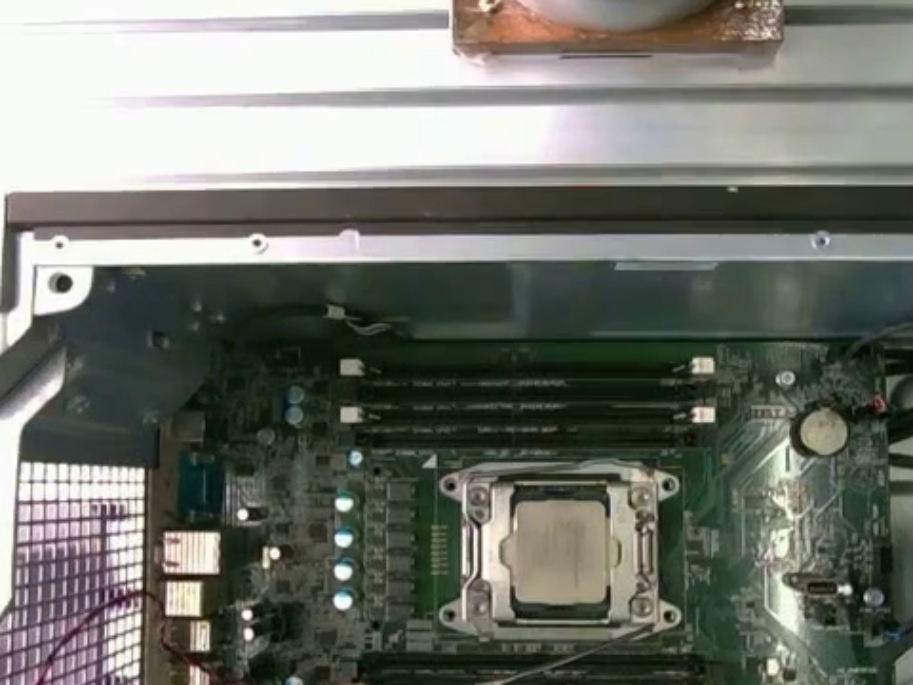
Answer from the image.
To reach the cpu cover @ (x=558, y=486), the round coin battery would have to move horizontally in the image, toward the left.
The move from the round coin battery @ (x=824, y=429) to the thin silver lever @ (x=558, y=665) in camera left/right, up/down and forward/back is 11.4 centimetres to the left, 9.9 centimetres down and 0.3 centimetres back.
In image terms, the vertical direction the cpu cover @ (x=558, y=486) must move to reach the thin silver lever is down.
